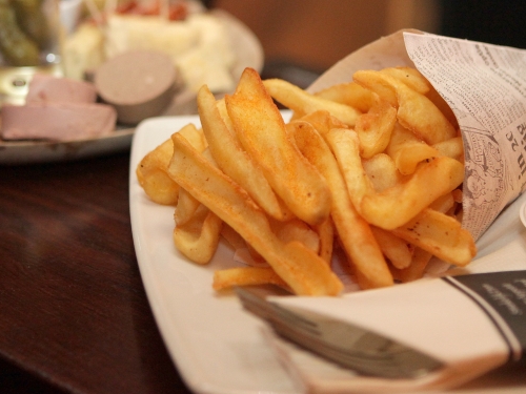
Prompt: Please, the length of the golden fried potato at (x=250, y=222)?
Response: In real life, the golden fried potato at (x=250, y=222) is about 8.7 centimeters long.

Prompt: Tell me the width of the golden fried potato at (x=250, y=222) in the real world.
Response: The golden fried potato at (x=250, y=222) measures 1.2 centimeters across.

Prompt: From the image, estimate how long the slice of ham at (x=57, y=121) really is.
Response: A ruler laid along the slice of ham at (x=57, y=121) would read about 6.2 centimeters.

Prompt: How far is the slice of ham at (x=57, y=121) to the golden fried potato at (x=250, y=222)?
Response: The Euclidean distance from the slice of ham at (x=57, y=121) to the golden fried potato at (x=250, y=222) measures 19.0 centimeters.

